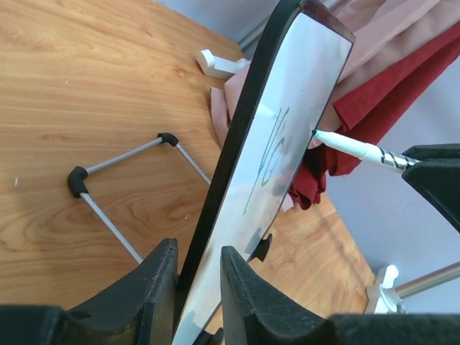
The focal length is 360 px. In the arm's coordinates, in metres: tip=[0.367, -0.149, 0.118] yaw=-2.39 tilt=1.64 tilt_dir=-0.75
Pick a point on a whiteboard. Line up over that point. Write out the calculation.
Whiteboard: pixel (258, 126)
Spot straight below the gripper: (197, 249)
Gap right in the image: about -0.018 m (measured in the arm's xy plane; from this camera angle, the point appears right of the landing spot)
Gap up in the image: about 0.018 m
Image right, in the arm's axes = (cos(yaw), sin(yaw)) = (cos(-2.39), sin(-2.39)) = (-0.731, -0.683)
Image up, in the arm's axes = (-sin(yaw), cos(yaw)) = (0.683, -0.731)
Move = gap right * image right + gap up * image up = -0.018 * (-0.731, -0.683) + 0.018 * (0.683, -0.731) = (0.025, -0.001) m
Goal = tip + move = (0.367, -0.149) + (0.025, -0.001) = (0.392, -0.150) m
Distance to move = sqrt(0.025^2 + (-0.001)^2) = 0.025 m
Lined up to begin with (within 0.02 m)? 0.025 >= 0.02, so no
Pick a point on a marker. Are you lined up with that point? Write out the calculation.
Marker: pixel (369, 152)
Spot straight below the gripper: (197, 249)
Gap right in the image: about 0.068 m
Gap up in the image: about 0.070 m
Image right, in the arm's axes = (cos(yaw), sin(yaw)) = (cos(-2.39), sin(-2.39)) = (-0.731, -0.683)
Image up, in the arm's axes = (-sin(yaw), cos(yaw)) = (0.683, -0.731)
Move = gap right * image right + gap up * image up = 0.068 * (-0.731, -0.683) + 0.070 * (0.683, -0.731) = (-0.002, -0.098) m
Goal = tip + move = (0.367, -0.149) + (-0.002, -0.098) = (0.365, -0.247) m
Distance to move = sqrt((-0.002)^2 + (-0.098)^2) = 0.098 m
Lined up (within 0.02 m)? 0.098 >= 0.02, so no
